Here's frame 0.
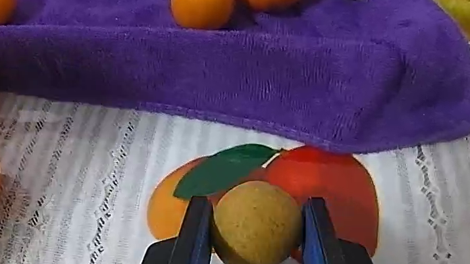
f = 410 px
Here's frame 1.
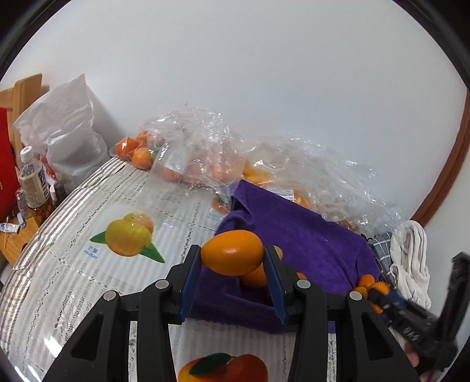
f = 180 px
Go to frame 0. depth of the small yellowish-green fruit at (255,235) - 10.0 centimeters
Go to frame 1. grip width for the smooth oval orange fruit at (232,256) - 4.0 centimeters
